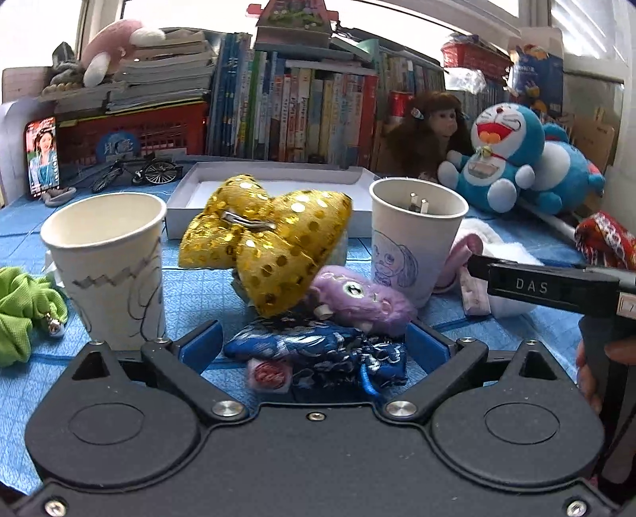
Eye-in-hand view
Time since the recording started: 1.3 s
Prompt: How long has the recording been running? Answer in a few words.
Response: 1.3 seconds

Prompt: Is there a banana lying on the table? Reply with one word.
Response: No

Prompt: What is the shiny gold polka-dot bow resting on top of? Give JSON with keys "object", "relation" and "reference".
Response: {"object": "gold polka-dot bow", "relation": "on", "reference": "pile of small items"}

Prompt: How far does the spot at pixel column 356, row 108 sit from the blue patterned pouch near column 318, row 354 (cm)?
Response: 61.6 centimeters.

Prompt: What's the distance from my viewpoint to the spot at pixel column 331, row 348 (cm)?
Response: 13.7 centimeters.

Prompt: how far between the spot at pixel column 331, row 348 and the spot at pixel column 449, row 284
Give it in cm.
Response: 16.4 centimeters.

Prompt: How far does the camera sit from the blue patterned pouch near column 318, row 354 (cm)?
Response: 13.5 centimeters.

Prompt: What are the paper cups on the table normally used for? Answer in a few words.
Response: Holding drinks

